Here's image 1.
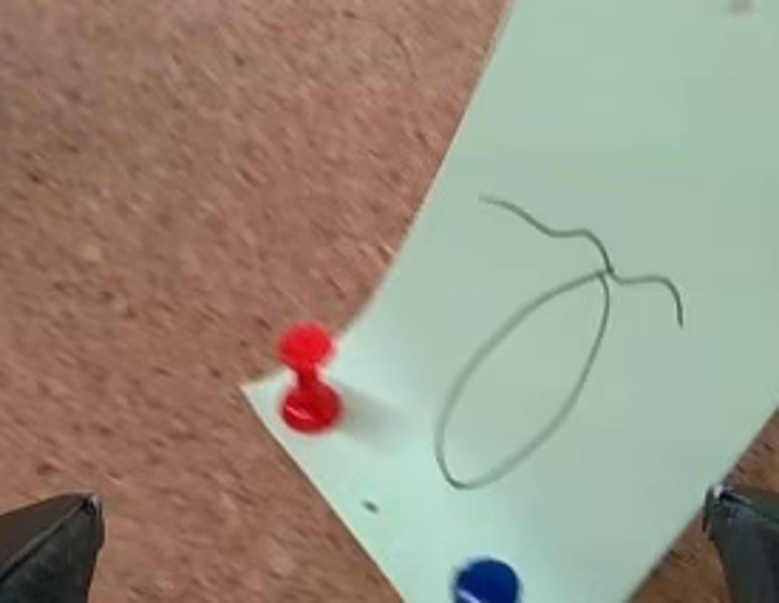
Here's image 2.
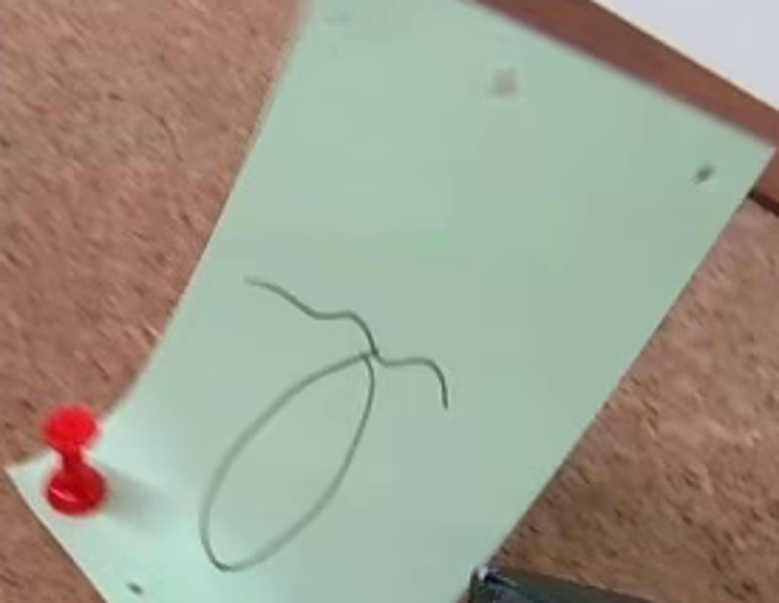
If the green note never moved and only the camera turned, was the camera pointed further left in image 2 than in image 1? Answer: No.
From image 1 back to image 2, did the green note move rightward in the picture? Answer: No.
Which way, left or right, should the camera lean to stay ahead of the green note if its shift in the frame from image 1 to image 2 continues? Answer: Left.
